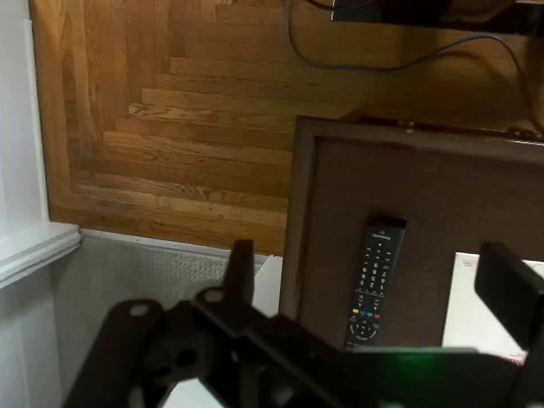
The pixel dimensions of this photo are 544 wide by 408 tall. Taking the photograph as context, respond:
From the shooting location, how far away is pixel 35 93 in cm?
148.1

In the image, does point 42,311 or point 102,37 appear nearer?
point 102,37

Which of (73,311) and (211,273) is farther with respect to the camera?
(73,311)

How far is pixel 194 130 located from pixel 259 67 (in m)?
0.308

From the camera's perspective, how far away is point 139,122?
1.458 m

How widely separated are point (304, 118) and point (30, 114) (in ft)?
4.079

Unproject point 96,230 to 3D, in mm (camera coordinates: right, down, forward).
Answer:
(-681, 105, 1635)

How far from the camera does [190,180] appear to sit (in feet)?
4.808

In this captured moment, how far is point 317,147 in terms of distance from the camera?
620mm

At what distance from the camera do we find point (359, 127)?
1.932 ft

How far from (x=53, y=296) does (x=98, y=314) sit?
215 mm

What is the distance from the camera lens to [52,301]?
1.764 m

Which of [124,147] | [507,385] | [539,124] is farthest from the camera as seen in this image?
[124,147]

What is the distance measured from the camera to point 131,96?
1439 millimetres

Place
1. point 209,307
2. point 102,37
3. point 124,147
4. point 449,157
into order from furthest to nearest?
point 124,147 > point 102,37 > point 449,157 > point 209,307

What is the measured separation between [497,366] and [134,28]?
4.885 feet

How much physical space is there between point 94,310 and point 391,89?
1.427 meters

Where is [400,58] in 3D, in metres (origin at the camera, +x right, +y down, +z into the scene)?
(0.362, -0.409, 1.156)

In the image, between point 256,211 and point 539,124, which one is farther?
point 256,211

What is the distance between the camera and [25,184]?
4.837 feet

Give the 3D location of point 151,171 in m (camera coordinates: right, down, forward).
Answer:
(-0.429, -0.116, 1.500)

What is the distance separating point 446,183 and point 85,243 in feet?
4.780

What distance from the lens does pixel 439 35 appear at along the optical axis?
3.646 ft
